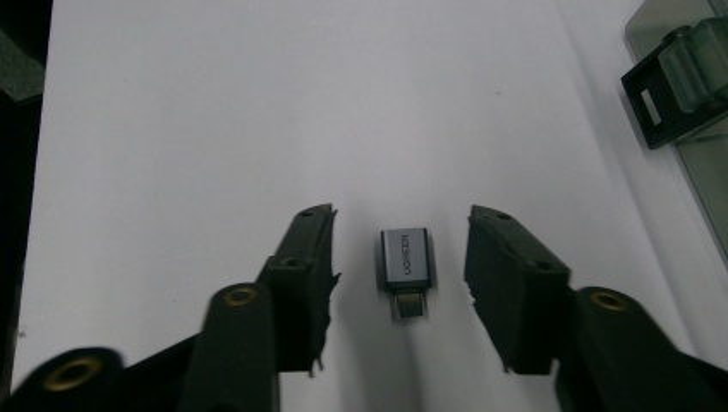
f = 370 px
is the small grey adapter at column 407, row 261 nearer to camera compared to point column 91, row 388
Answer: no
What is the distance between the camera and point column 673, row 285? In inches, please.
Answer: 4.4 in
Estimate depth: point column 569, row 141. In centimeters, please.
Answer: 12.7 cm
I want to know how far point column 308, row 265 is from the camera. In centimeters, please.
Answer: 6.9 cm
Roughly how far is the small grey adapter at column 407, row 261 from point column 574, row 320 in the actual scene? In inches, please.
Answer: 2.0 in
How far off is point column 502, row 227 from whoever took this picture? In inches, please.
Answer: 3.3 in
